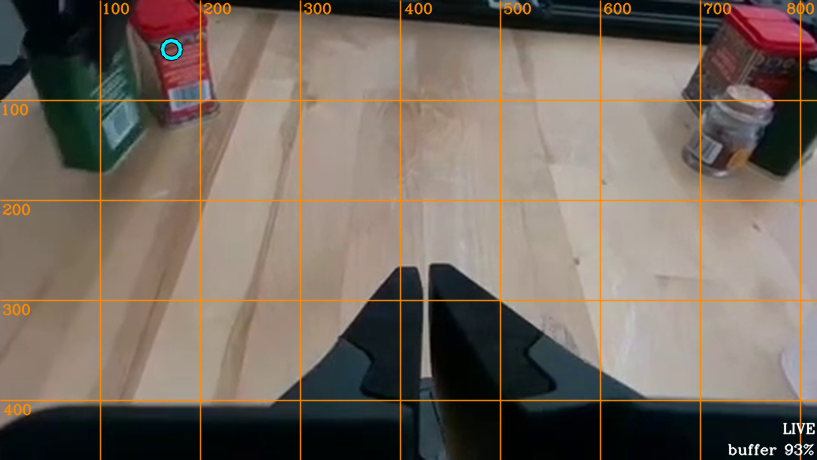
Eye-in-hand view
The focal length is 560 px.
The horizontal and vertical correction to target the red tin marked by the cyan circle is 14.2 cm left and 1.4 cm up.
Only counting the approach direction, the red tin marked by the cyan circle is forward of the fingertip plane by 29.0 cm.
